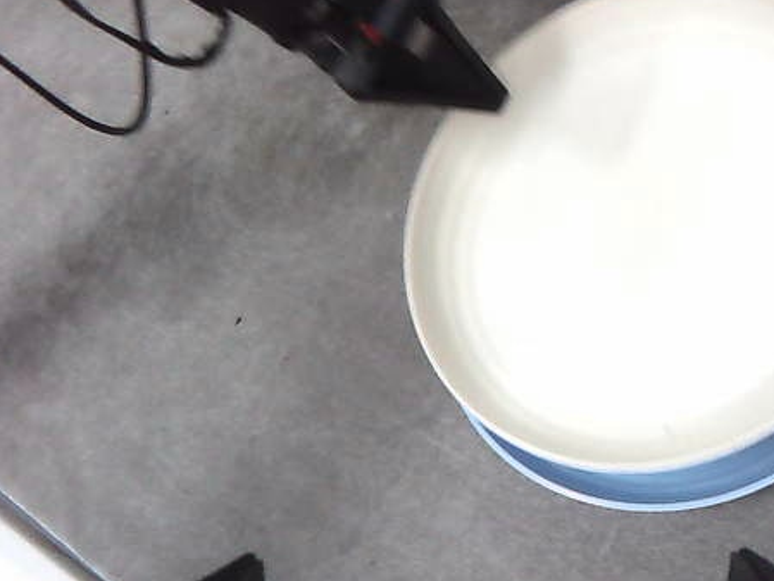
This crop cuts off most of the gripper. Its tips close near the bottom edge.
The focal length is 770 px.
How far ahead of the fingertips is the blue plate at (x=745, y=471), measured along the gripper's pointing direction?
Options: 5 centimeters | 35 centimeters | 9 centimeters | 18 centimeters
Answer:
18 centimeters
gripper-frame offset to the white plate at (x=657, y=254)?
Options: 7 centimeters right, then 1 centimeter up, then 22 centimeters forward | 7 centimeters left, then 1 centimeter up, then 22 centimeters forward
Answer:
7 centimeters right, then 1 centimeter up, then 22 centimeters forward
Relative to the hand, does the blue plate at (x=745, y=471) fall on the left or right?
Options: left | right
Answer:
right
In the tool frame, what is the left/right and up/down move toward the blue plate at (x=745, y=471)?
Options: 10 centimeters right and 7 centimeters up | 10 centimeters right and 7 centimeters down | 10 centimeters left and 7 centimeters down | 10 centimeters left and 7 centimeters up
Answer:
10 centimeters right and 7 centimeters down
